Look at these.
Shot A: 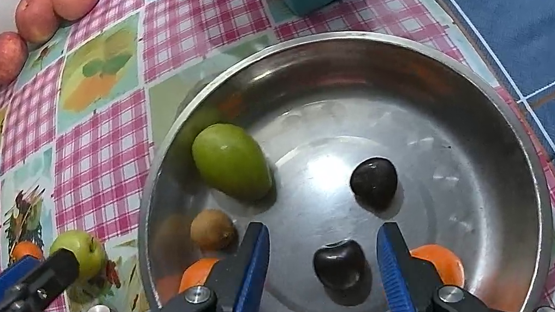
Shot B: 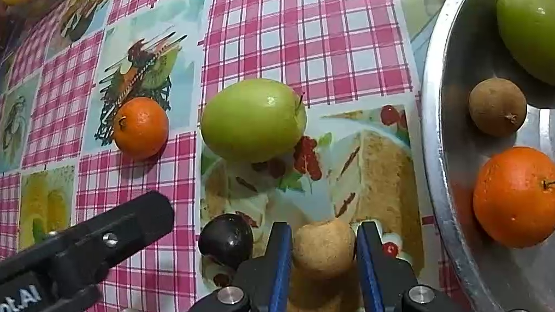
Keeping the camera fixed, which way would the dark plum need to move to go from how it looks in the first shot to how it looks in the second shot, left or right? Left.
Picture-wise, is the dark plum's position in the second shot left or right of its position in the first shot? Left.
